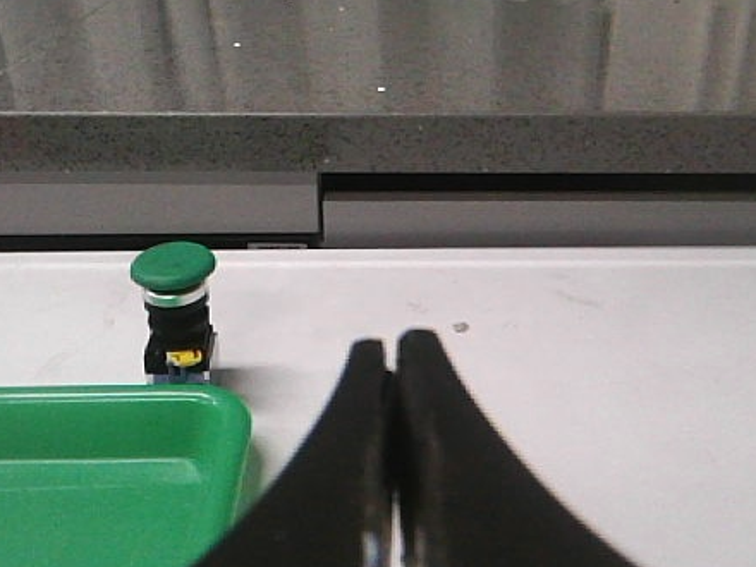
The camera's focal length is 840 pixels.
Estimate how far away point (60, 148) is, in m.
0.529
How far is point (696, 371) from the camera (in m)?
0.450
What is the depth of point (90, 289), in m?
0.521
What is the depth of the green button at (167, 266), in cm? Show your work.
Physical span ≈ 3.8 cm
Edge pixels: (131, 266), (213, 266)
Apparent span = 213 − 131 = 82 px
Distance = focal length × physical span / apparent span = 840 × 3.8 / 82 = 38.9 cm
